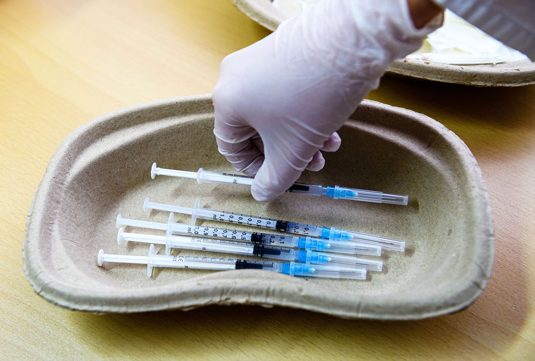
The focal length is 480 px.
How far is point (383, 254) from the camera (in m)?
0.272
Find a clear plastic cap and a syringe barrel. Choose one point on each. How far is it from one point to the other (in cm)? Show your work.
Clear plastic cap: at (366, 195), depth ≈ 28.2 cm
Syringe barrel: at (237, 235), depth ≈ 27.7 cm
Offset in the image plane ≈ 7.9 cm
Depth offset = 28.2 - 27.7 = 0.5 cm
Straight-line distance = √(offset in the image plane² + depth offset²) = √(7.9² + 0.5²) = 7.9 cm
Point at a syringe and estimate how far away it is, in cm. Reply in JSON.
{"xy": [232, 265], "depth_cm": 26.6}
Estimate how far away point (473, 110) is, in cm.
32.6
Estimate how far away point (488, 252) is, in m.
0.224
